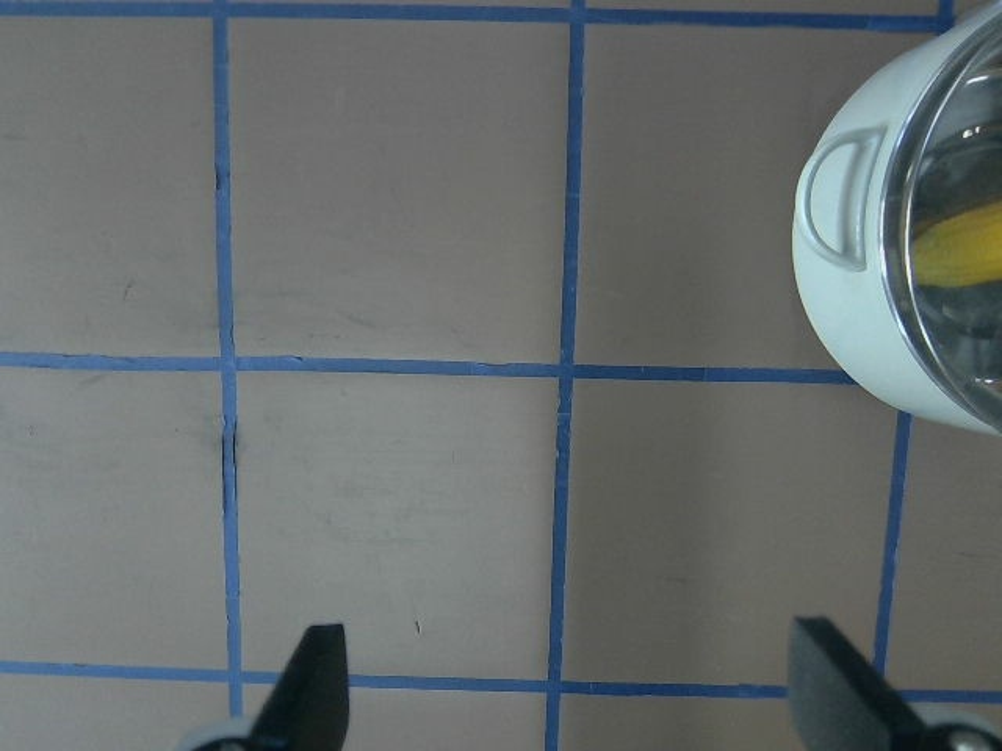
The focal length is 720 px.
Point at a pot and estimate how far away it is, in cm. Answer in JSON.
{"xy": [846, 296], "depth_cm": 41.1}
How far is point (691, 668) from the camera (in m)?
0.537
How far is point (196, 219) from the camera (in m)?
0.503
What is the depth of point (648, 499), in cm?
52.2
